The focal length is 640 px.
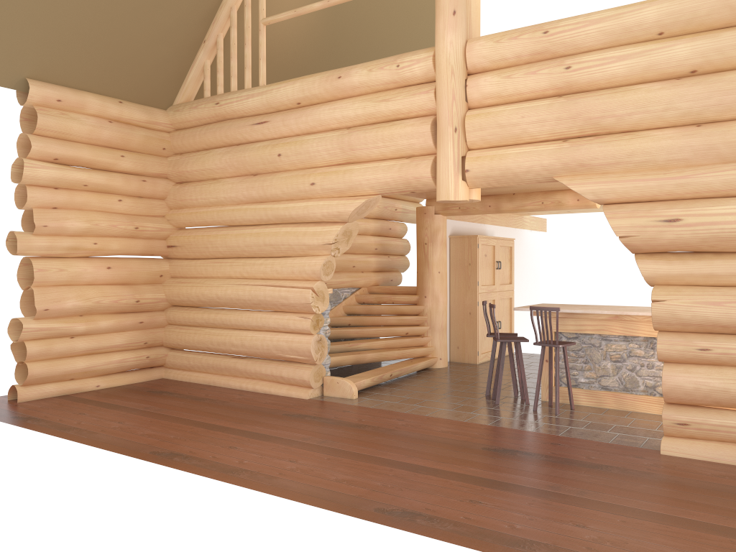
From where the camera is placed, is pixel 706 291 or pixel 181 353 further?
pixel 181 353

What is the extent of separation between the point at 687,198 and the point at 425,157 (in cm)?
297

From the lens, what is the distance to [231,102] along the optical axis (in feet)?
31.5

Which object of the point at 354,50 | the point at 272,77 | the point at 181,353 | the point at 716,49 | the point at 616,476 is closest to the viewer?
the point at 616,476

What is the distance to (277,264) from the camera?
30.3 feet

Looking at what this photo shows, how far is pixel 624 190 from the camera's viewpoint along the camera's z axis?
646 centimetres

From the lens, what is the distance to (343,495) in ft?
16.6

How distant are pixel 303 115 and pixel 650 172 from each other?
4615 millimetres

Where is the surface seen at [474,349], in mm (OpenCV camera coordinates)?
(1995, 1377, 11912)

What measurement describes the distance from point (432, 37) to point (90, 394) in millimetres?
9908

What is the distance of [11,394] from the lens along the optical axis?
8767mm

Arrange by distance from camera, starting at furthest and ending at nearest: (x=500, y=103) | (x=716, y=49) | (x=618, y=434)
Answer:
(x=500, y=103) → (x=618, y=434) → (x=716, y=49)

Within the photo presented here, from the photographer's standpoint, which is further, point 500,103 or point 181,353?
point 181,353

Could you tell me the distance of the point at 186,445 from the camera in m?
6.49

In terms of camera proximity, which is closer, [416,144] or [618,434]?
[618,434]

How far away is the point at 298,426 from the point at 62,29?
20.0 ft

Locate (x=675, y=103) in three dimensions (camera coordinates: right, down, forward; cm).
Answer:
(297, -166, 615)

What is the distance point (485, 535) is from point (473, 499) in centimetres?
66

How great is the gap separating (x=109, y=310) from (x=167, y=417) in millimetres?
2694

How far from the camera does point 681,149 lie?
20.1 ft

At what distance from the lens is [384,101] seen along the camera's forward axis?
8.10m

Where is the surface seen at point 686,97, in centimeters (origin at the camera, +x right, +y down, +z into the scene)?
(304, -171, 609)

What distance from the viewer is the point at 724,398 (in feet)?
19.5
